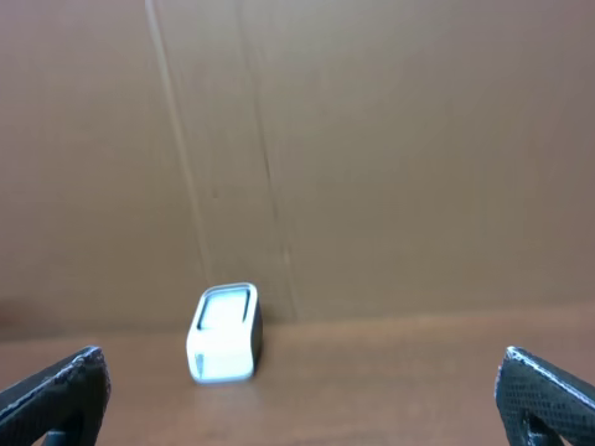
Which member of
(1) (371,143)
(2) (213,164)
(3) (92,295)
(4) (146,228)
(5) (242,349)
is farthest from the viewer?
(3) (92,295)

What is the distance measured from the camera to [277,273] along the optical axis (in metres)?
0.674

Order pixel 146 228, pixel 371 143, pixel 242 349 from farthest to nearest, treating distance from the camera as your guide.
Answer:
pixel 146 228
pixel 371 143
pixel 242 349

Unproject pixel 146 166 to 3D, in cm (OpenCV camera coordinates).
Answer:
(-25.4, -9.5, 68.0)

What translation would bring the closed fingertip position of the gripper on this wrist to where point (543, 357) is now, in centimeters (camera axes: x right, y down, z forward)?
(28.7, 12.3, 37.0)

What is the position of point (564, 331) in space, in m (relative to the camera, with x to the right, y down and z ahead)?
(0.340, 0.138, 0.506)

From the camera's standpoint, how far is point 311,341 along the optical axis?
1.998 ft

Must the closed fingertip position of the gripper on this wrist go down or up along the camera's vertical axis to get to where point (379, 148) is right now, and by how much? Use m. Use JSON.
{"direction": "up", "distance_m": 0.144}

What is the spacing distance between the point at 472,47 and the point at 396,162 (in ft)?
0.593

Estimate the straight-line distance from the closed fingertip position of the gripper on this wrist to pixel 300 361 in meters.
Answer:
0.490

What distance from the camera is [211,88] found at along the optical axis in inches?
24.49

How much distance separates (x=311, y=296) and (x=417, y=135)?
0.304 m

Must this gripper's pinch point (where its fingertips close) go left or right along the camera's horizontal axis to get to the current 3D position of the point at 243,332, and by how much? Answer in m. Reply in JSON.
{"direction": "left", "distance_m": 0.072}

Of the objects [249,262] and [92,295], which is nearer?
[249,262]

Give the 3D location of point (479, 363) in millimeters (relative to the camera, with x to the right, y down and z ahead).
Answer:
(217, 168, 477)

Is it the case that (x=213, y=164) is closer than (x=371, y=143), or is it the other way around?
(x=371, y=143)

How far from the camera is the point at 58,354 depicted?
733 mm

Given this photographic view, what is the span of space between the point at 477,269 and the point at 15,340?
920mm

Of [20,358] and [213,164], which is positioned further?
[20,358]

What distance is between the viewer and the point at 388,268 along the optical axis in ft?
2.063

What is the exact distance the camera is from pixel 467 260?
599 mm

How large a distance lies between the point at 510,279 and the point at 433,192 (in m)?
0.173

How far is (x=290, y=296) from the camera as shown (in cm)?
67.9

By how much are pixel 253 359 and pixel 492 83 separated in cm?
49.0

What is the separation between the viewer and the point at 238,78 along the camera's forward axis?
609 mm

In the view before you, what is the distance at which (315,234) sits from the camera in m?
0.643

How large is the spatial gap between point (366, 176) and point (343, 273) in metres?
0.159
